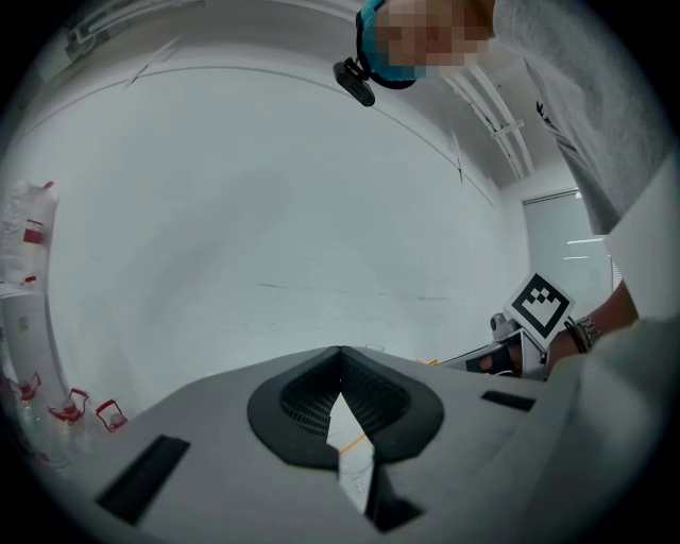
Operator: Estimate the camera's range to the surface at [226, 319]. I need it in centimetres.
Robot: The surface at [226, 319] has a depth from the camera of 43 centimetres.
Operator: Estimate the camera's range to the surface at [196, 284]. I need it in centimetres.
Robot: The surface at [196, 284] has a depth from the camera of 40 centimetres.
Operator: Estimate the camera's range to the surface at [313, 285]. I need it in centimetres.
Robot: The surface at [313, 285] has a depth from the camera of 54 centimetres.
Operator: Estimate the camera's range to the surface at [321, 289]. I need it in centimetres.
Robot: The surface at [321, 289] has a depth from the camera of 55 centimetres.
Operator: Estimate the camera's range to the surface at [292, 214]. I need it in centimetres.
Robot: The surface at [292, 214] has a depth from the camera of 51 centimetres.
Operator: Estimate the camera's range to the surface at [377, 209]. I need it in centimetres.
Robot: The surface at [377, 209] has a depth from the camera of 64 centimetres.
